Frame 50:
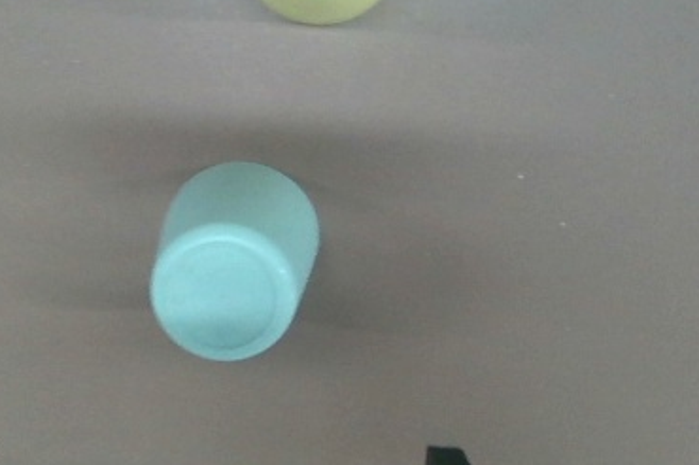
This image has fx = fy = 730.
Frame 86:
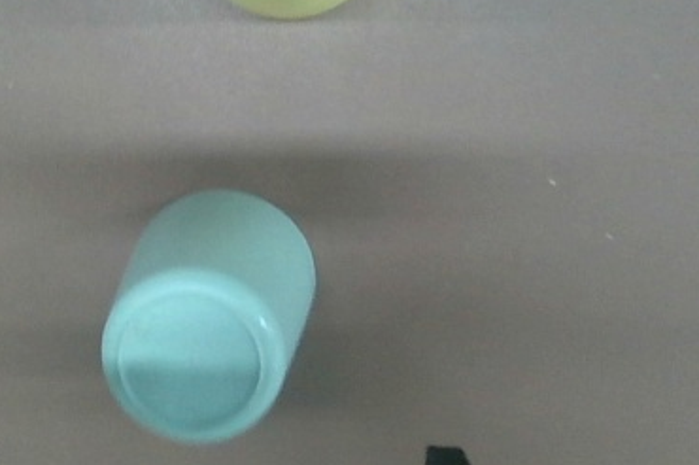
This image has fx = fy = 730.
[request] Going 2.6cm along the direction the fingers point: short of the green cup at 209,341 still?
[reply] Yes.
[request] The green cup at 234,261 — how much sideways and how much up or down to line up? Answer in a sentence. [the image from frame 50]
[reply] Aiming the tool tip at the green cup at 234,261 without moving forward requires 0.0cm right and 2.2cm up.
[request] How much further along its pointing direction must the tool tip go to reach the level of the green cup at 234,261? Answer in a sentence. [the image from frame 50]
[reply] The gripper's remaining advance to be level with the green cup at 234,261 is 11.6cm.
